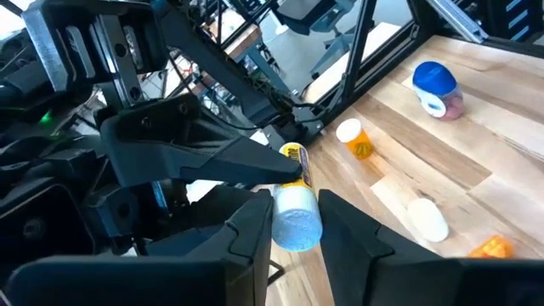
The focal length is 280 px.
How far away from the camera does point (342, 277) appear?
0.260 feet

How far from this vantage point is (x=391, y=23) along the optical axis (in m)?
0.695

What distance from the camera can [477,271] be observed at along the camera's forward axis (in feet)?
0.115

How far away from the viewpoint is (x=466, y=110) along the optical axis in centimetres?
43.5

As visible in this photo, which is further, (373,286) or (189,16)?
(189,16)

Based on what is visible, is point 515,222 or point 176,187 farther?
point 515,222

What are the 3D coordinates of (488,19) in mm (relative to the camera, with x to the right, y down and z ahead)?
(460, -292, 583)

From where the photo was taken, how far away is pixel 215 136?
145mm

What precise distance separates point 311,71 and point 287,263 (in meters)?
2.313

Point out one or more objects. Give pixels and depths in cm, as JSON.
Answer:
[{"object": "white-capped bottle", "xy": [297, 223], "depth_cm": 9.8}]

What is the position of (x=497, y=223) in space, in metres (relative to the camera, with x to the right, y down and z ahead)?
(0.268, 0.082, 0.325)

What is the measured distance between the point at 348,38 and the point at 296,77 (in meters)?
0.601

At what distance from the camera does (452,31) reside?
1.808 feet

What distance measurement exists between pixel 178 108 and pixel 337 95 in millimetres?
517

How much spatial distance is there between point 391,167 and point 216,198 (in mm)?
374

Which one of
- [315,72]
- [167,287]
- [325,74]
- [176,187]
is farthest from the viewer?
[315,72]

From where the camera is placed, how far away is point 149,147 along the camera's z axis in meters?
0.124

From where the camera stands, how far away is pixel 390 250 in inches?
2.43
